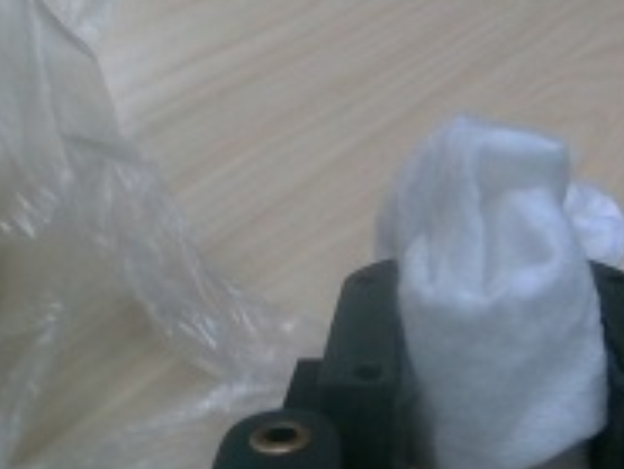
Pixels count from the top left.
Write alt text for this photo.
A folded white cloth-like item sits between dark gripper parts above a wood-grain surface, with clear crinkled plastic on the left.
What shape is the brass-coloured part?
It is a round ring with a dark hole in the middle.
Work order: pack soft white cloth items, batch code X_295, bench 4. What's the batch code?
X_295
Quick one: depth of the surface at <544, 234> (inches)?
Approximately 3.2 inches
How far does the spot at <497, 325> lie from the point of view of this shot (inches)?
Approximately 3.1 inches
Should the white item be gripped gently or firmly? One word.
Gently
